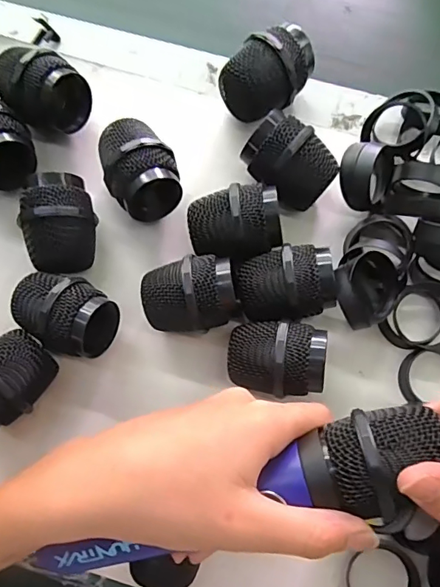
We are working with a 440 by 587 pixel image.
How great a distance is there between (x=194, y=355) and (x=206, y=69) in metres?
0.22

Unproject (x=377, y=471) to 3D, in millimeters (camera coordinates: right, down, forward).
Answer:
(65, 73, 182)

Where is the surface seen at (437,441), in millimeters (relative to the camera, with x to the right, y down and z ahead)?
(90, 62, 186)

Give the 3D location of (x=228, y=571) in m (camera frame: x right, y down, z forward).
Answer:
(0.005, 0.175, 0.272)

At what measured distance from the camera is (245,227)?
0.29 metres

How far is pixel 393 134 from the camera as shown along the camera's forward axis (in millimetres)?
362

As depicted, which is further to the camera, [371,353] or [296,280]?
[371,353]

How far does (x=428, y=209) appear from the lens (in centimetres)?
31.5

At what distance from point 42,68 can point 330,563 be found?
36.7cm

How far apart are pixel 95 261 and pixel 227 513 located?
20.6 cm

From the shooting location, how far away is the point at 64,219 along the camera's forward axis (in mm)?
303

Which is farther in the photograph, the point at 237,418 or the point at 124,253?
the point at 124,253

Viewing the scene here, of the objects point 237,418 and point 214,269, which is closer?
point 237,418

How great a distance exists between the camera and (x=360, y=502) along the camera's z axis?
18.7 cm

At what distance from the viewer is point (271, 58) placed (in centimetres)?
32.8

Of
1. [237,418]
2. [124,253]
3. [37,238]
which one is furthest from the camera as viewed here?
[124,253]

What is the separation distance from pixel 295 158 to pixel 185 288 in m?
0.11

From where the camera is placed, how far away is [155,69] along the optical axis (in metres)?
0.38

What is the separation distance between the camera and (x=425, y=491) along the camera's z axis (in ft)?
0.55

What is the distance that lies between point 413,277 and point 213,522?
222 mm

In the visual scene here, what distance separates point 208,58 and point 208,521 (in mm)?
342

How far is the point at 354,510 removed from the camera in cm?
18.9

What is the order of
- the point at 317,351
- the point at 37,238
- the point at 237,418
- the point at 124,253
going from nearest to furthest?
1. the point at 237,418
2. the point at 317,351
3. the point at 37,238
4. the point at 124,253
